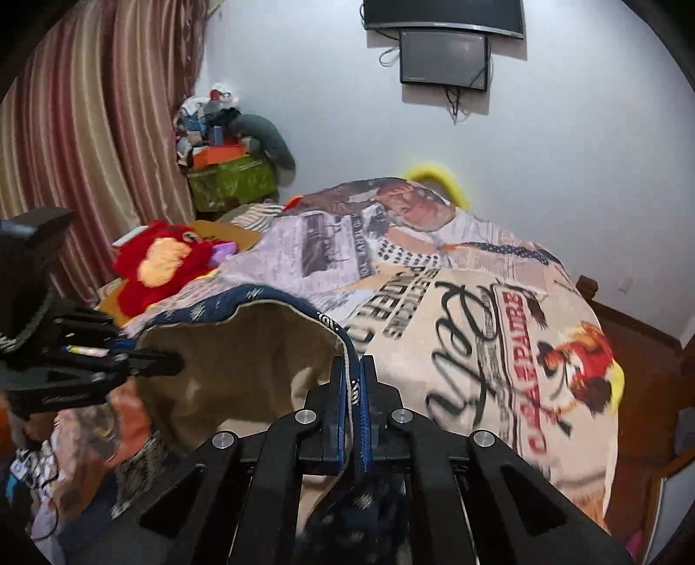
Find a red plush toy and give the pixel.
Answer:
(165, 261)

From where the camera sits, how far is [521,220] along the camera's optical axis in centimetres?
111.0

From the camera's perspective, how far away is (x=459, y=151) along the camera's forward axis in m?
1.077

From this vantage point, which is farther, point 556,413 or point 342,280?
point 342,280

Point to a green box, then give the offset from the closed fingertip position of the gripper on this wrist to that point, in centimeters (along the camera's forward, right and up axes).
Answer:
(230,179), offset (117.3, -68.1, 68.3)

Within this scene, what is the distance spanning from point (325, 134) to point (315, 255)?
3.797ft

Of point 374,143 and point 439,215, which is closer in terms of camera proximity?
point 439,215

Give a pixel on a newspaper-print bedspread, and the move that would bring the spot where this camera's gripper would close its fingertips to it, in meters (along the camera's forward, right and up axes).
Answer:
(478, 325), offset (0.197, 0.171, -0.007)

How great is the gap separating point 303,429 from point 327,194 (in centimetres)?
65.9

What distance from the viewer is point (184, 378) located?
0.559 ft

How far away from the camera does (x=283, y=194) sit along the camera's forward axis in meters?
1.733

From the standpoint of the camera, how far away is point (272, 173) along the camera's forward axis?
158.2cm

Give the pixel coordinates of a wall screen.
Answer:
[442,56]

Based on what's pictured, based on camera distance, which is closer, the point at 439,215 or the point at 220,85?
the point at 439,215

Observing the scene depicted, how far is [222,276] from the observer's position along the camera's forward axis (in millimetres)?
484

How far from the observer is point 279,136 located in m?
1.357

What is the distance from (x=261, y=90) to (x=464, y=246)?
1.647 metres

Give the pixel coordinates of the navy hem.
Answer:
[300,304]

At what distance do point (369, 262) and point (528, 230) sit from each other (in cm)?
110.0

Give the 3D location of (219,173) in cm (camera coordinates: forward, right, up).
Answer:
(124.7, -72.9, 66.7)

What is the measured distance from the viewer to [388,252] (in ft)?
1.720

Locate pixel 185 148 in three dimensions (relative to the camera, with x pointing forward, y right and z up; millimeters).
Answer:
(1311, -1077, 947)
